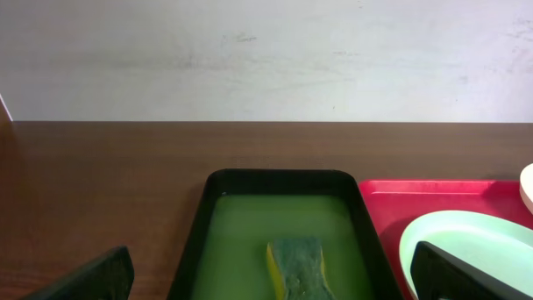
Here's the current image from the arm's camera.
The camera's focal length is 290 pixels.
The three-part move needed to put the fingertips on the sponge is 0.8 inches right, 5.1 inches down and 5.0 inches forward.
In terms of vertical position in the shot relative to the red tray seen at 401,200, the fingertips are further down.
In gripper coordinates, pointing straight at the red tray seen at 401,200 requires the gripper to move down.
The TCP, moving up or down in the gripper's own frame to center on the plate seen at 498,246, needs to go 6.0 inches down.
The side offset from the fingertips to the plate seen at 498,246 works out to 9.8 inches right.
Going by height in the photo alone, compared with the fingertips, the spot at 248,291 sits lower.
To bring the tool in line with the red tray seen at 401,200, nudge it right.
